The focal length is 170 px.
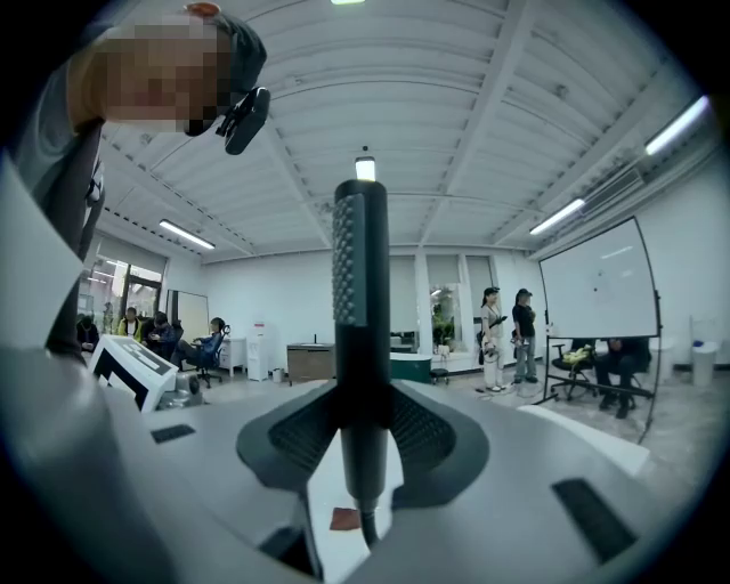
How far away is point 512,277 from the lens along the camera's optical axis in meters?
3.166

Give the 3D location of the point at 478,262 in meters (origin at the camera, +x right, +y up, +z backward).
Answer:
(2.476, 0.674, -3.399)

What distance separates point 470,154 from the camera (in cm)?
125.8

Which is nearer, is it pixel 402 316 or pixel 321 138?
pixel 321 138

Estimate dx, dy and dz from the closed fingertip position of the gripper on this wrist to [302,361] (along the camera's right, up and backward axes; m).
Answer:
(-1.040, -1.057, -2.503)

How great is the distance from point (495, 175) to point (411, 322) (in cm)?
278.8

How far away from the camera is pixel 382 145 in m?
1.420

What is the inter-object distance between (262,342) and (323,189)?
2818 mm

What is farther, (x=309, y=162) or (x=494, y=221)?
(x=494, y=221)

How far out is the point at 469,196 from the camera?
1.888 meters

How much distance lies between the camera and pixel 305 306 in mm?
3290

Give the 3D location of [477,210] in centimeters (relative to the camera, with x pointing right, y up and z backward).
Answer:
(180.3, 135.5, -236.8)

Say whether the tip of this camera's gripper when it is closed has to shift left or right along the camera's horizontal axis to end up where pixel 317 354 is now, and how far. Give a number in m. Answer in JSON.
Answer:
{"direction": "left", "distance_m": 0.785}

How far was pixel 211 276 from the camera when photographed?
11.192 feet

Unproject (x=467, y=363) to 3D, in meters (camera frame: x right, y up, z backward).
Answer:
(1.988, -1.392, -2.996)

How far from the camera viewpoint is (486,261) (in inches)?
133.67

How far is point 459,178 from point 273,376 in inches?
172.07

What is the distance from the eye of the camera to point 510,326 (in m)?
3.009

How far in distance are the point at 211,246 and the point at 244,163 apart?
1.838 m

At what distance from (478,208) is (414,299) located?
6.603 feet

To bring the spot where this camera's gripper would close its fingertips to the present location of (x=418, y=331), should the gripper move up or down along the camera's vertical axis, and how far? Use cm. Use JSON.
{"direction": "down", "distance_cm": 70.5}

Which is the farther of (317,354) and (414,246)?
(414,246)

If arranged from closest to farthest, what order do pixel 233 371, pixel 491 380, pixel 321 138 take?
pixel 321 138, pixel 491 380, pixel 233 371

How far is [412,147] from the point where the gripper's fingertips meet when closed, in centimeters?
210.3

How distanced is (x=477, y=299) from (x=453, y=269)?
814 millimetres

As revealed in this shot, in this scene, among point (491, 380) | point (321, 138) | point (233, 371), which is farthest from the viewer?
point (233, 371)

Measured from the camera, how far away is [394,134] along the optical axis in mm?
1285
